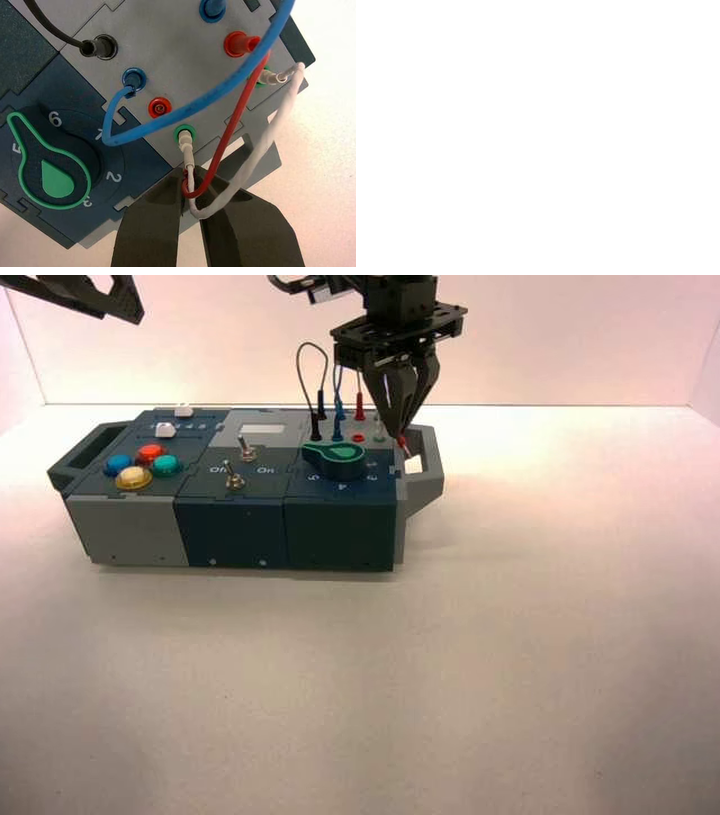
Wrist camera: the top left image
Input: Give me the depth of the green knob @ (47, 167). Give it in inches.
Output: around 5.2 in
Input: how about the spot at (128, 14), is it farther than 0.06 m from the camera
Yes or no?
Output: yes
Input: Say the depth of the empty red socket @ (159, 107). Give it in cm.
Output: around 14.4 cm
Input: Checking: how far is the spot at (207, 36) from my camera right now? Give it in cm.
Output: around 13.0 cm
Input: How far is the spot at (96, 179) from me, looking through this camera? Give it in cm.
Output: around 15.4 cm
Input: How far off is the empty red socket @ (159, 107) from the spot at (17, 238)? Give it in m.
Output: around 0.280 m
